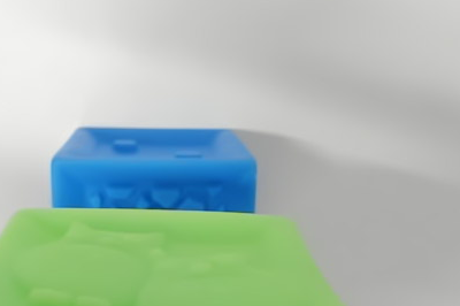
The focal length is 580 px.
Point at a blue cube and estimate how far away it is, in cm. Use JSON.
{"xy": [199, 169], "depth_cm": 15.2}
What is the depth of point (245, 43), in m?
0.191
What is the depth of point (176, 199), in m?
0.154
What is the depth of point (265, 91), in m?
0.195
